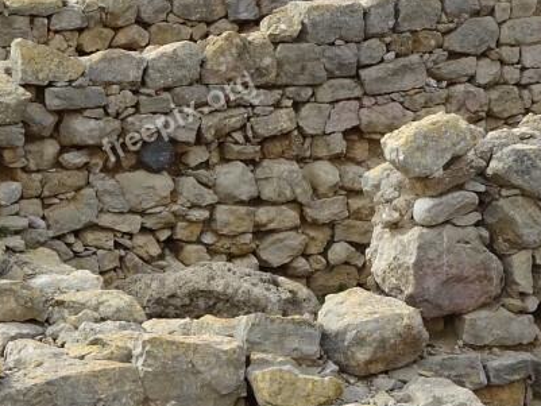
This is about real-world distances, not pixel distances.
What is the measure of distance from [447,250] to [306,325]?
120 centimetres

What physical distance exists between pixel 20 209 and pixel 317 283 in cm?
215

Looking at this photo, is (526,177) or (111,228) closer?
(526,177)

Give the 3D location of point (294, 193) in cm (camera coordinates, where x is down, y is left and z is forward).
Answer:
(-6, -15, 956)

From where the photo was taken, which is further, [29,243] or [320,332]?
[29,243]

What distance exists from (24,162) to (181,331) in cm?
237

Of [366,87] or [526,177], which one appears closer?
[526,177]

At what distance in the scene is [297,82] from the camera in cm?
962

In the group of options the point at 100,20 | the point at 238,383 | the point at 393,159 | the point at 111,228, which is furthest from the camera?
the point at 100,20

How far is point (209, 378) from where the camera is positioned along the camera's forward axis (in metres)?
6.14

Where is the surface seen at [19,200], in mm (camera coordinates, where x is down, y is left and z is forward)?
(-15, 1424, 8497)

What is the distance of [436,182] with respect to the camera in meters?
7.48

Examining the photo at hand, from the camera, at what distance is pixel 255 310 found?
743 centimetres

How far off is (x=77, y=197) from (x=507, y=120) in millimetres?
3542

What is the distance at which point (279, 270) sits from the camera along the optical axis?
963 cm

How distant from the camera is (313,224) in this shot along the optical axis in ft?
31.8

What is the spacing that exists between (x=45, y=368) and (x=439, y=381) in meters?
1.87

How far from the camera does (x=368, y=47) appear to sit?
9.86 meters

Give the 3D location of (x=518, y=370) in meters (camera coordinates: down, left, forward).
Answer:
(0.84, -1.25, 7.65)

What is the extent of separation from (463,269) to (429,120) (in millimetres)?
759

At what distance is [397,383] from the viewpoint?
6.83m

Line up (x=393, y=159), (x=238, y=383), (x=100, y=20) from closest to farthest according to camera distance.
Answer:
(x=238, y=383)
(x=393, y=159)
(x=100, y=20)

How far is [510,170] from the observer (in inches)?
297
